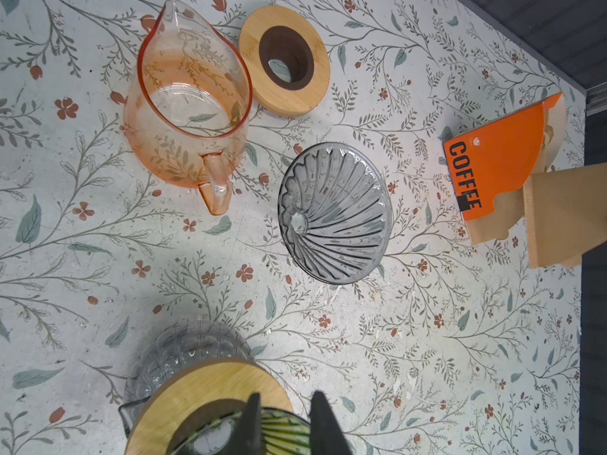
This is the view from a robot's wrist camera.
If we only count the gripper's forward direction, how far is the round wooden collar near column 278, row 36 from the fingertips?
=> 281 mm
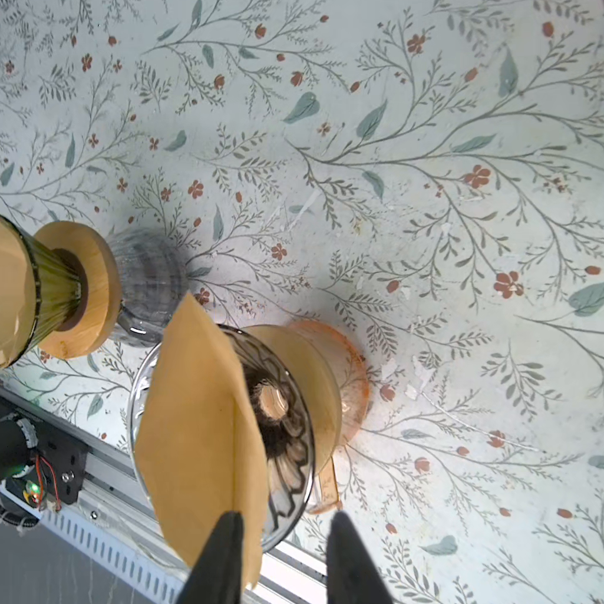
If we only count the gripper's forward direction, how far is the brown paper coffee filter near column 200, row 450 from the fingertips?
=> 61 mm
